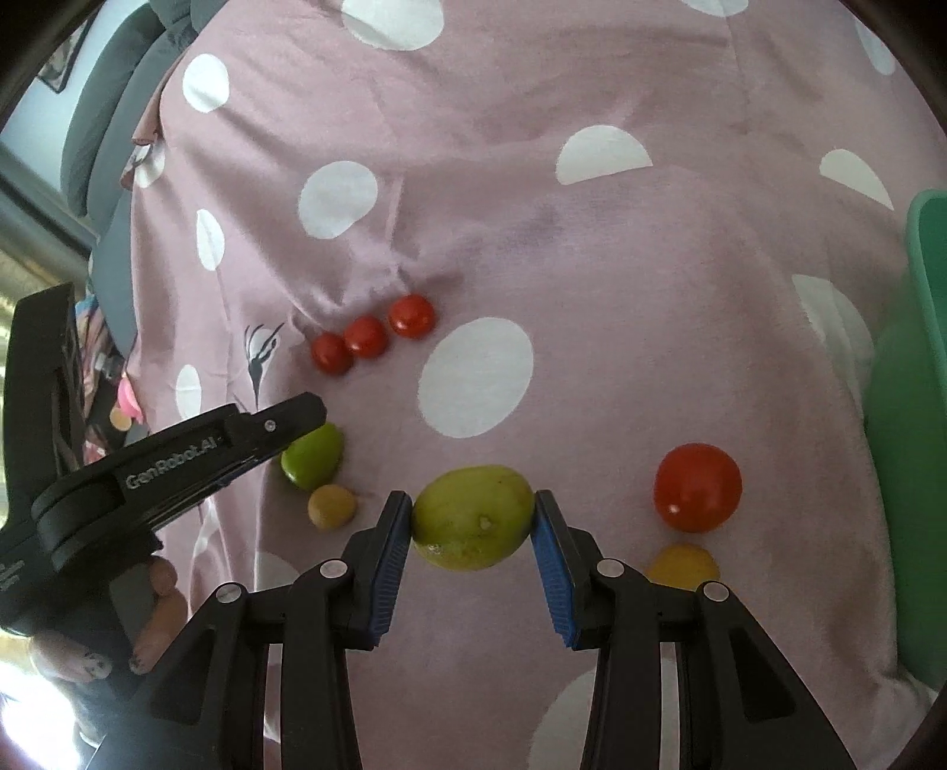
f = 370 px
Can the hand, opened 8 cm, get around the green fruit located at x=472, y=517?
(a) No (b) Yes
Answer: (b) Yes
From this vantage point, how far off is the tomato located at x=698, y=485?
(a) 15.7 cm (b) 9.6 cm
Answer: (b) 9.6 cm
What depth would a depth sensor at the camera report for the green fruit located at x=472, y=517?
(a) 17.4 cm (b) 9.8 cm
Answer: (b) 9.8 cm
